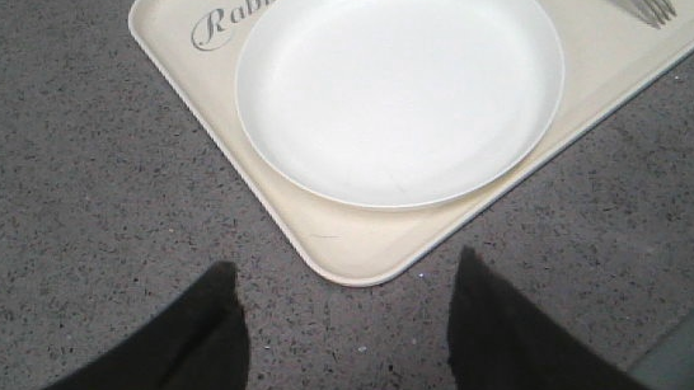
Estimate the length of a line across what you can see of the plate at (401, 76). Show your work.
Real size ≈ 18.1 cm
Edge pixels: (237, 80), (563, 80)
Size in pixels = 563 − 237 = 326 px
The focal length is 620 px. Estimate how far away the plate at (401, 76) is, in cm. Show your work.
Depth = focal length × real size ÷ size in pixels = 620 × 18.1 ÷ 326 = 34.4 cm
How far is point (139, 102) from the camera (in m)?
0.386
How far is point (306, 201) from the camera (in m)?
0.332
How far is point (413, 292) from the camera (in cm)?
29.9
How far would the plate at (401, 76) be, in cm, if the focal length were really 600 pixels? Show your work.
Depth = focal length × real size ÷ size in pixels = 600 × 18.1 ÷ 326 = 33.3 cm
